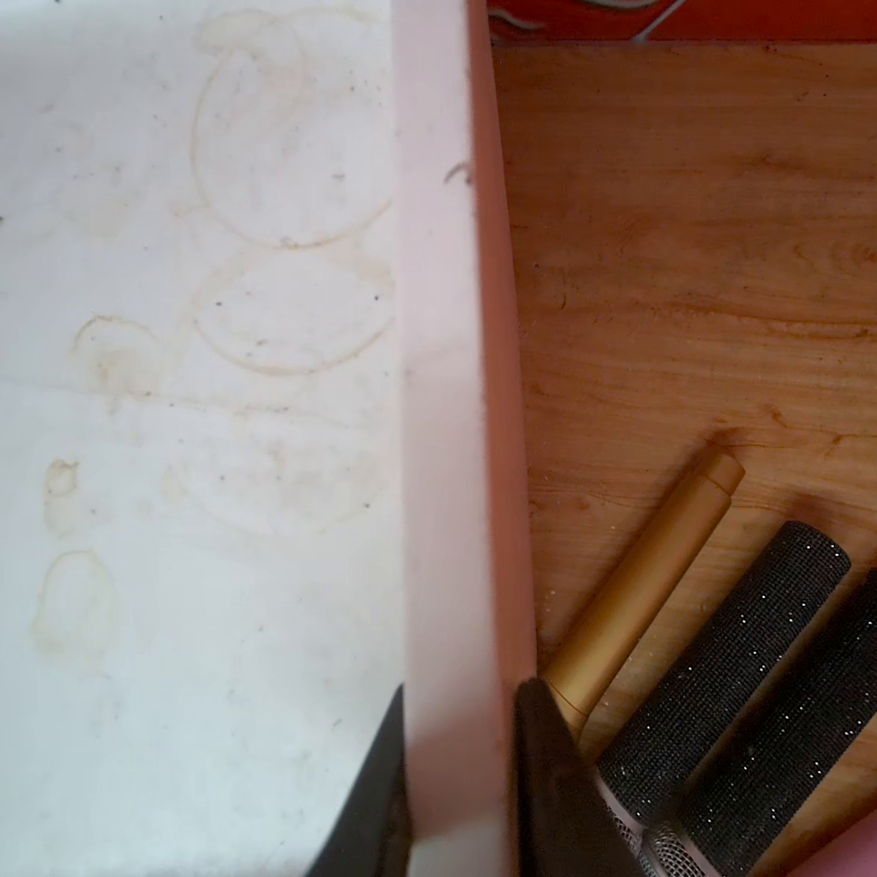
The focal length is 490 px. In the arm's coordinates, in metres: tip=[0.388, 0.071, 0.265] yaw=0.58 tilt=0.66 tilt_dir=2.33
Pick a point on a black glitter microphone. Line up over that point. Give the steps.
Black glitter microphone: at (679, 723)
Going straight down, the gripper lands at: (477, 712)
Error right in the picture ≈ 0.091 m
Error up in the picture ≈ -0.071 m
Picture right, in the arm's axes = (cos(yaw), sin(yaw)) = (cos(0.58), sin(0.58)) = (0.836, 0.548)
Picture up, in the arm's axes = (-sin(yaw), cos(yaw)) = (-0.548, 0.836)
Move = error right · picture right + error up · picture up = 0.091 · (0.836, 0.548) + (-0.071) · (-0.548, 0.836) = (0.115, -0.009) m
Target = tip + move = (0.388, 0.071) + (0.115, -0.009) = (0.503, 0.062) m
Distance to move = √(0.115² + (-0.009)²) = 0.115 m
Already lined up (within 0.02 m)? 0.115 ≥ 0.02, so no
